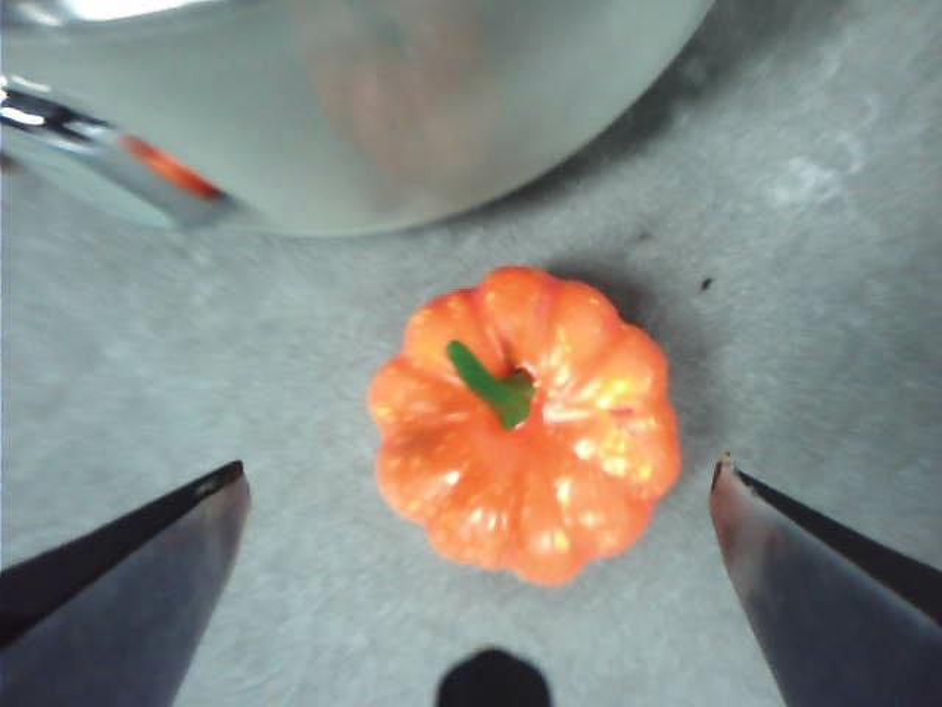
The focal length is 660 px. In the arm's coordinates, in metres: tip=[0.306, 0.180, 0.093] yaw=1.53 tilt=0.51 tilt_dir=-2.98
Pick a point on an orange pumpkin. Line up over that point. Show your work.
Orange pumpkin: at (521, 408)
Where the gripper would land: (493, 472)
Offset right in the image: about 0.006 m
Offset up in the image: about 0.015 m
Image right, in the arm's axes = (cos(yaw), sin(yaw)) = (cos(1.53), sin(1.53)) = (0.041, 0.999)
Image up, in the arm's axes = (-sin(yaw), cos(yaw)) = (-0.999, 0.041)
Move = offset right * image right + offset up * image up = 0.006 * (0.041, 0.999) + 0.015 * (-0.999, 0.041) = (-0.015, 0.007) m
New position = tip + move = (0.306, 0.180) + (-0.015, 0.007) = (0.291, 0.187) m
Length of the move = sqrt((-0.015)^2 + 0.007^2) = 0.017 m
Lined up already (within 0.02 m)? 0.017 < 0.02, so yes
